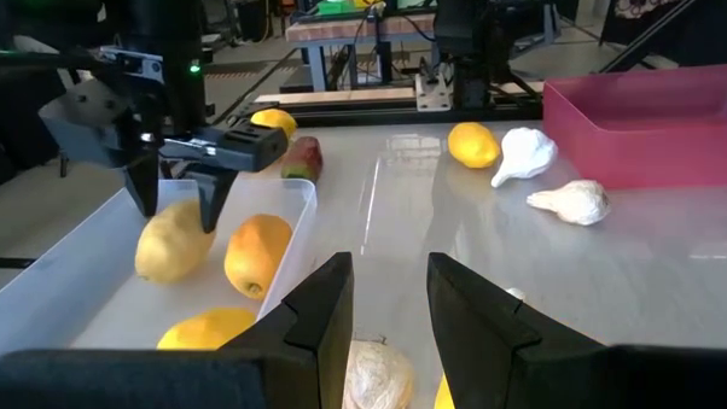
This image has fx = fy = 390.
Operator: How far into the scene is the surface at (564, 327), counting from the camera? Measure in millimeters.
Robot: 65 millimeters.
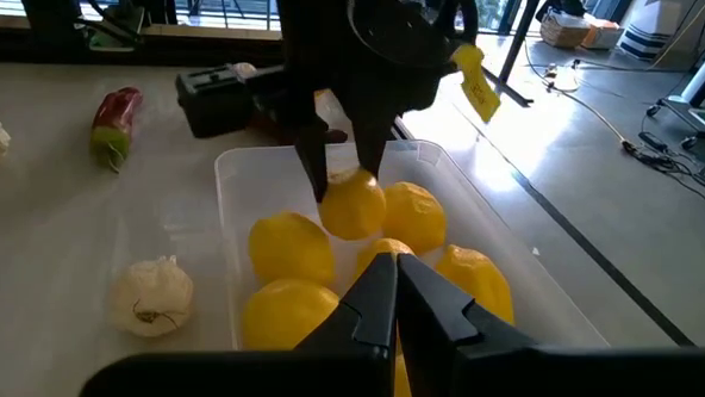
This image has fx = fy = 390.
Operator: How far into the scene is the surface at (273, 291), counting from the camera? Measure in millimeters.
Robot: 222 millimeters.
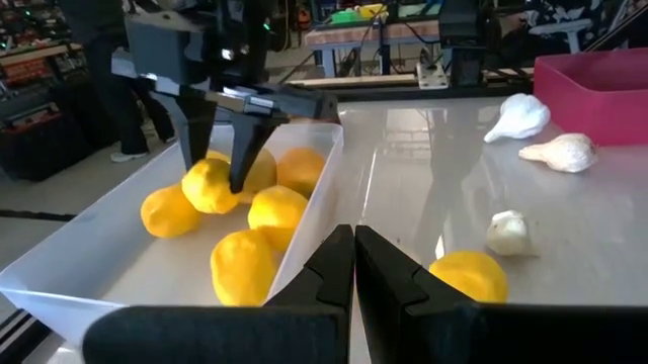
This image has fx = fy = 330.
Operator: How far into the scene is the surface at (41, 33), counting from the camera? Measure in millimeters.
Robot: 3051 millimeters.
